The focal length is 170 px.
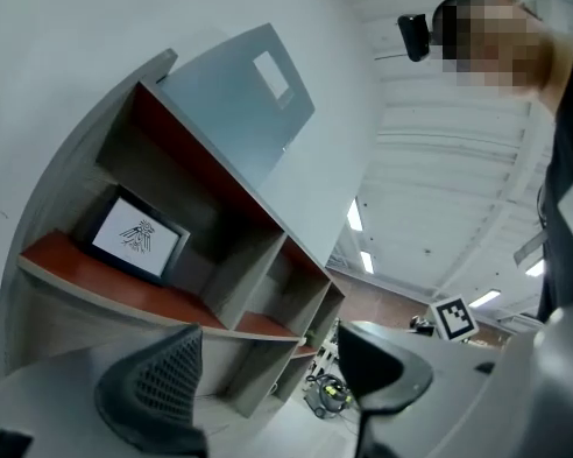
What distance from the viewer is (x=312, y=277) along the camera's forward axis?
578 mm

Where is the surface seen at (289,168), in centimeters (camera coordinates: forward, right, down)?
(52.2, 1.0, -18.5)

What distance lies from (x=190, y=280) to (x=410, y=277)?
5.345 m

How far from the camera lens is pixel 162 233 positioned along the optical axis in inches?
10.46

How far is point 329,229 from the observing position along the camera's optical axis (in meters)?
0.806

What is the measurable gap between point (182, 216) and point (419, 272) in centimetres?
484.5

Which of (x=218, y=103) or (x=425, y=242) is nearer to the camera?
(x=218, y=103)

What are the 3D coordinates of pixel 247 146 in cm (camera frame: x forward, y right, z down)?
(29.0, -6.7, -14.6)

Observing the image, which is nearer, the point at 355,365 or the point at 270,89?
the point at 355,365

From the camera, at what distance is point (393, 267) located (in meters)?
4.217

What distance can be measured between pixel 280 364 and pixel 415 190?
245.1 centimetres

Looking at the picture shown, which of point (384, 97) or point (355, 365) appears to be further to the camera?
point (384, 97)

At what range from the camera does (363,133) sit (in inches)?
37.80

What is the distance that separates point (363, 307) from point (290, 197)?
5480 mm

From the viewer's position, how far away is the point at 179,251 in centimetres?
29.2

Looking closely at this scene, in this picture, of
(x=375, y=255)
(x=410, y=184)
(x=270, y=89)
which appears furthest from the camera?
(x=375, y=255)

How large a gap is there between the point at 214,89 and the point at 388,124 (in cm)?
189.5

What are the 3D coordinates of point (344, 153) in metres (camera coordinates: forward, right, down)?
(0.790, 0.275, -0.360)

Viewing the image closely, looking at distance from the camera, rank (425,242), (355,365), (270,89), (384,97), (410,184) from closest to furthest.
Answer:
(355,365)
(270,89)
(384,97)
(410,184)
(425,242)

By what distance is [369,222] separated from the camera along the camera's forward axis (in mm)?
3184

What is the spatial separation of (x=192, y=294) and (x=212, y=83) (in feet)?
1.314

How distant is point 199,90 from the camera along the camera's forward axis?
8.01 inches

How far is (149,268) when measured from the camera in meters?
0.242
